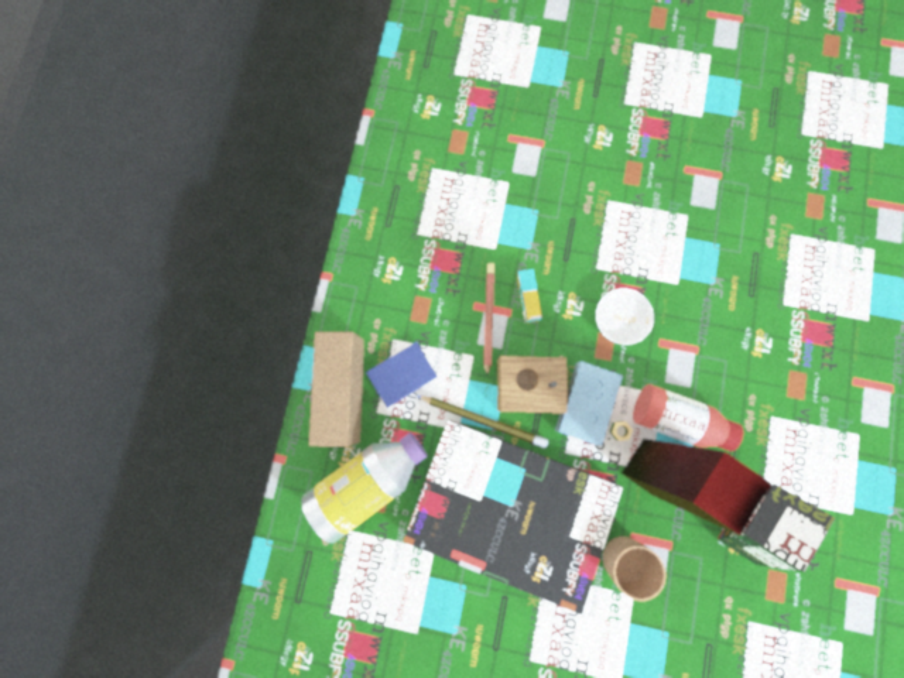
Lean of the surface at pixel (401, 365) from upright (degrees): 90
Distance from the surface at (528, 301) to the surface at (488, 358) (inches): 3.0
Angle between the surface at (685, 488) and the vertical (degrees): 0
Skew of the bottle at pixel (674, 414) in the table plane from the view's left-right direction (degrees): 21
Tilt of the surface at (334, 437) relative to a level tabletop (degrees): 0
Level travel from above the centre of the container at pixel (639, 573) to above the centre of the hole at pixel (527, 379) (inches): 8.3
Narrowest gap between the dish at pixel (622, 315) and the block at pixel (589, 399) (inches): 1.3
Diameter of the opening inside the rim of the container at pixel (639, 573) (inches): 1.8
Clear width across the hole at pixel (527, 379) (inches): 0.9
